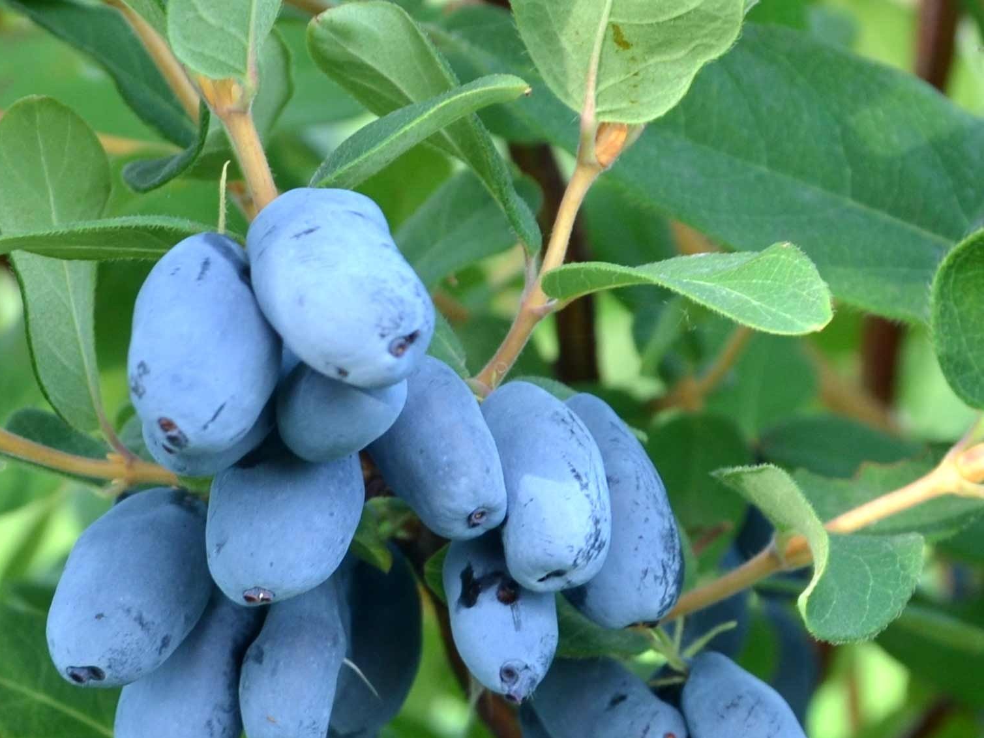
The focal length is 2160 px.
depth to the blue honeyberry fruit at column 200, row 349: 16.2 centimeters
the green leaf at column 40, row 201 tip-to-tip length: 3.1 centimeters
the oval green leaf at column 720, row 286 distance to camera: 18.2 centimeters
